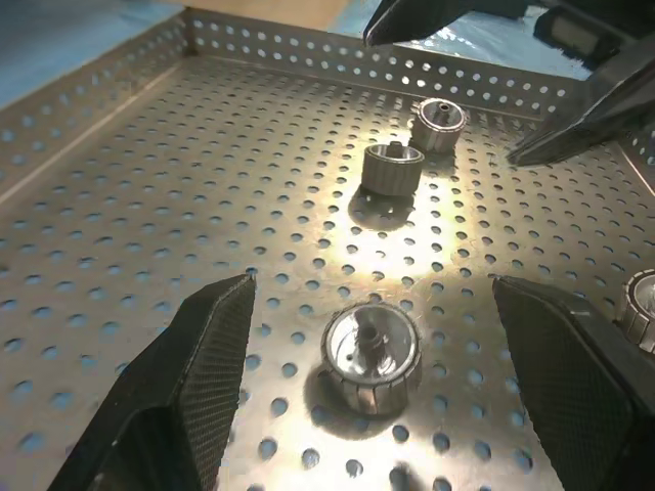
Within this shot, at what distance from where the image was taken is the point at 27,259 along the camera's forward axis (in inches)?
7.22

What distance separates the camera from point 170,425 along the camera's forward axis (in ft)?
0.195

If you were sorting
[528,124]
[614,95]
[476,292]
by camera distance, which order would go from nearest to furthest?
1. [614,95]
2. [476,292]
3. [528,124]

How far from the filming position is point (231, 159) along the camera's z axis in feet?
0.851

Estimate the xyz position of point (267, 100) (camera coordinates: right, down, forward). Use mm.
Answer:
(-47, -122, 323)

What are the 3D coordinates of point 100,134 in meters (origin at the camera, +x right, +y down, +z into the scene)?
(-0.150, -0.078, 0.264)

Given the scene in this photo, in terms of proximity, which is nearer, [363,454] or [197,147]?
[363,454]

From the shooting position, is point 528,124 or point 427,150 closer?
point 427,150

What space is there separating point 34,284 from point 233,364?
13.9 centimetres

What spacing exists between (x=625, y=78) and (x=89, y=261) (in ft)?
0.706

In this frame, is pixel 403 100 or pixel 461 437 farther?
pixel 403 100

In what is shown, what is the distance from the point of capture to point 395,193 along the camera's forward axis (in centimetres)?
23.7

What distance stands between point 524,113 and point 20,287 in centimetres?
39.1

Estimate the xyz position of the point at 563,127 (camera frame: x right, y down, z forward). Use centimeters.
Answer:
(6.9, -3.6, 11.5)

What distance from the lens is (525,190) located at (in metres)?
0.261

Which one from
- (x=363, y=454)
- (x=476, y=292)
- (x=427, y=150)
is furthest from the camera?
(x=427, y=150)

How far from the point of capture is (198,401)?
0.066 metres

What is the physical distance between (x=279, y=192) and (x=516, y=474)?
175 millimetres

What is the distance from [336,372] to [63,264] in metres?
0.136

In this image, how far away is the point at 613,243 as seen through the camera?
0.747ft

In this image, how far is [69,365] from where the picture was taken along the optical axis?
0.487ft

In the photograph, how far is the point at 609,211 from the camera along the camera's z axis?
25.4 centimetres

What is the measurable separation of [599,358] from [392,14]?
132mm
